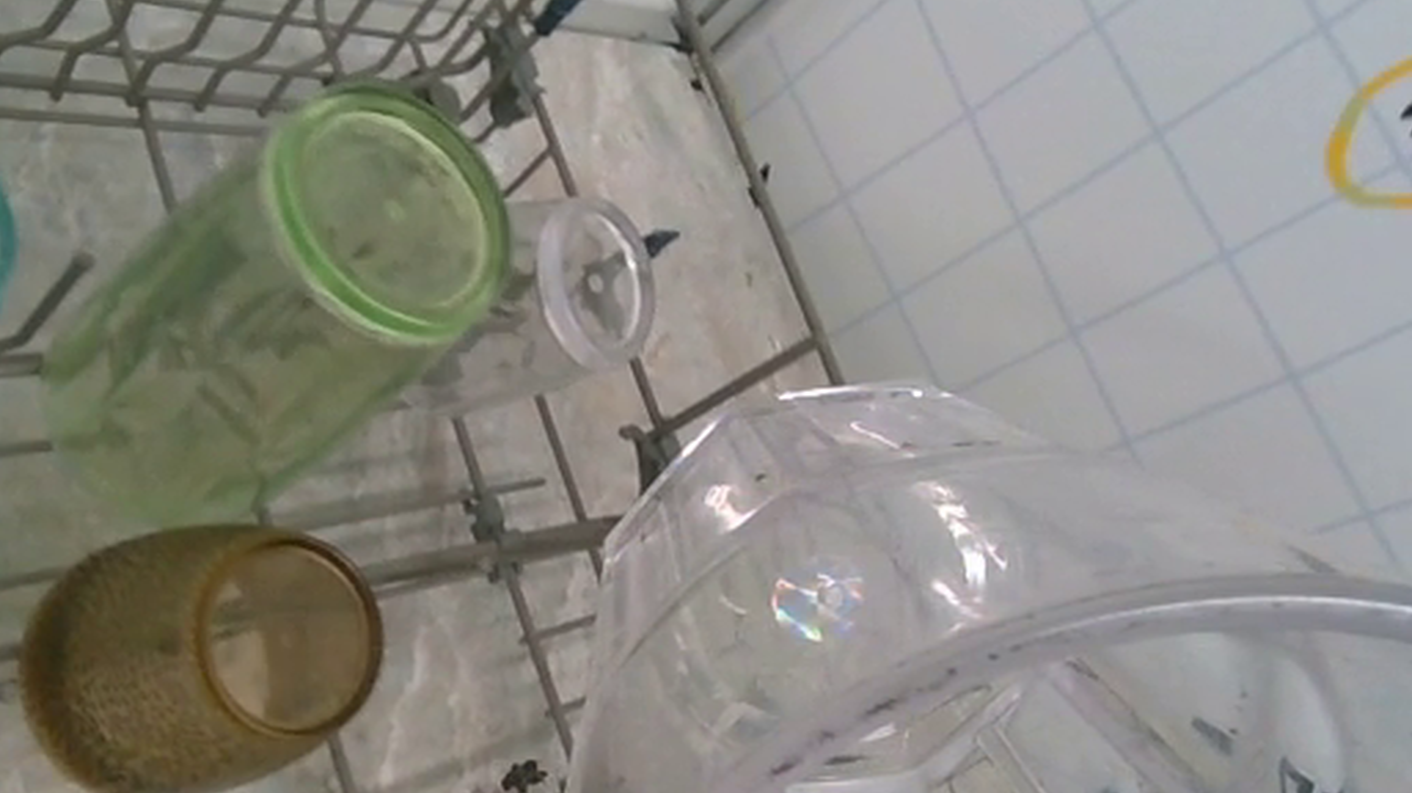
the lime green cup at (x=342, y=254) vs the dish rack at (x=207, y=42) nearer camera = lime green cup
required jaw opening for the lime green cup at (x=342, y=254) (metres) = 0.065
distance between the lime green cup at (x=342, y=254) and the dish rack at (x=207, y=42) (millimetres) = 293
